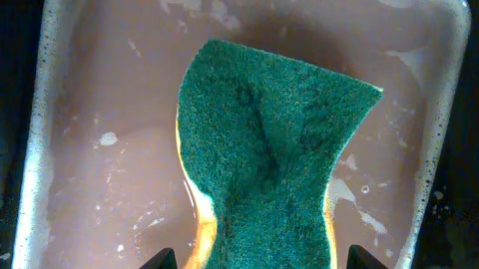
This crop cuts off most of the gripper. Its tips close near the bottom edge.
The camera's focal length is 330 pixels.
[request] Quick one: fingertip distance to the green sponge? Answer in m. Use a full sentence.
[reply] From the end effector fingertips to the green sponge it is 0.050 meters.
